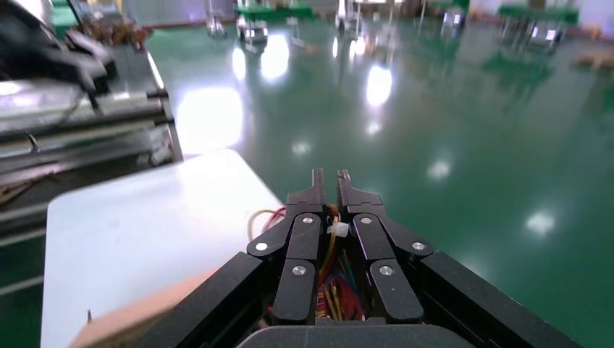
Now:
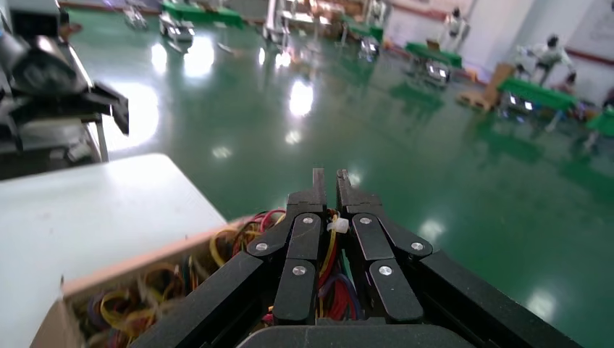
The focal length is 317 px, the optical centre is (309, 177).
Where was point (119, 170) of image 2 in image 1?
[189, 170]
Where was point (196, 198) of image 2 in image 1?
[267, 198]
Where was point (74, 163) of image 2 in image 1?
[154, 166]
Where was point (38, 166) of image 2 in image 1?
[126, 171]
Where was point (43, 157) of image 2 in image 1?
[131, 163]
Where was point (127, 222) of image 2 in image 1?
[194, 229]
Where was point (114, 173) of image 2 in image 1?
[184, 173]
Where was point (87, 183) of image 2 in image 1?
[157, 187]
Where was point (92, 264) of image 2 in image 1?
[155, 278]
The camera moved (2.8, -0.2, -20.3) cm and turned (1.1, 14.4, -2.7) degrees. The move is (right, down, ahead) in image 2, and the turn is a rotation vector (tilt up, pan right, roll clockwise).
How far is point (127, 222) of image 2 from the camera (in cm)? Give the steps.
Match in image 1: (194, 229)
Lens distortion: small
Corrected for the turn = (194, 229) rotated by (-1.1, -14.4, 2.7) degrees = (89, 235)
Parallax in x = 89 - 127 = -38 px
Pixels from centre = 89 - 309 = -220 px
Depth = (focal length · move right - pixels from centre · move ahead) / parallax = (317 · 2.8 - (-220) · (-20.3)) / (-38) = (887.6 - 4466) / (-38) = -3578.4 / (-38) = 94.2 cm
